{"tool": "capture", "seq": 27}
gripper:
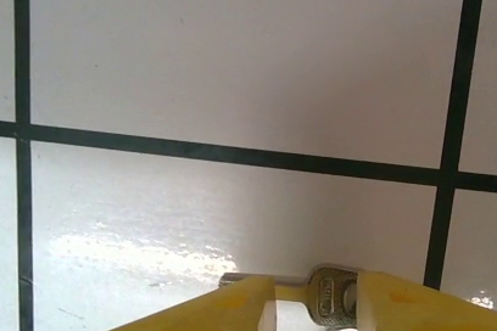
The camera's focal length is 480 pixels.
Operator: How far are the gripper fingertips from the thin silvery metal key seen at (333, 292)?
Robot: 0.8 inches
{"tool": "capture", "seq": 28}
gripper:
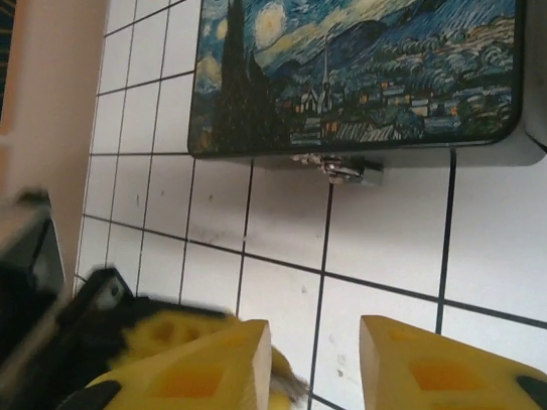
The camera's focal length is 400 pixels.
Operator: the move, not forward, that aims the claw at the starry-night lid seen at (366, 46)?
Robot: right: 1.2 inches, up: 1.8 inches
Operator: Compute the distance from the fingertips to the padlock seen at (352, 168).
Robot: 7.2 inches
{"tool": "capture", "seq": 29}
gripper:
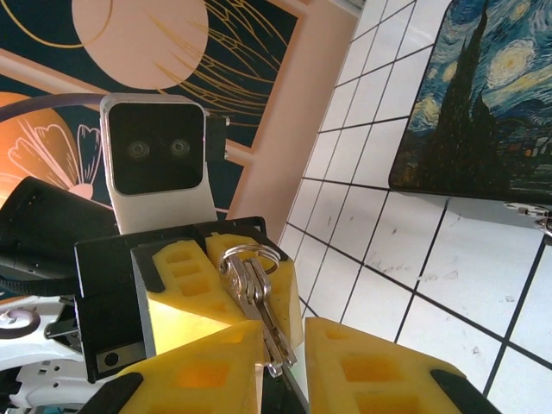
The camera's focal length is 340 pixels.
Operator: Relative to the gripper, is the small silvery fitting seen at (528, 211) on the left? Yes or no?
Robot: no
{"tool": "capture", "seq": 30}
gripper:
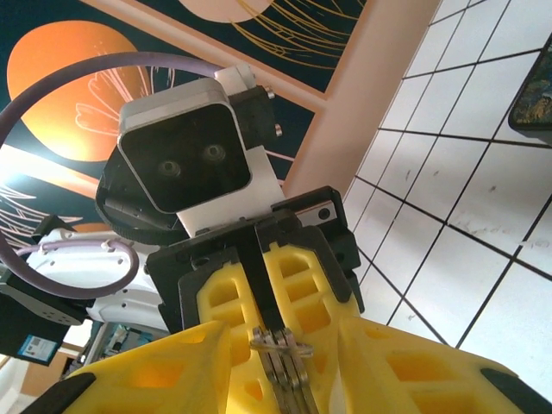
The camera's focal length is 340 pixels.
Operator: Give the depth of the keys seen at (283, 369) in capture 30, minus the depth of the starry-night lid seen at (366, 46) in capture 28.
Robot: -4.7 inches
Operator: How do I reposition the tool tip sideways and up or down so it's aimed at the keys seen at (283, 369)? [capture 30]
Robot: right: 0.0 inches, down: 0.4 inches
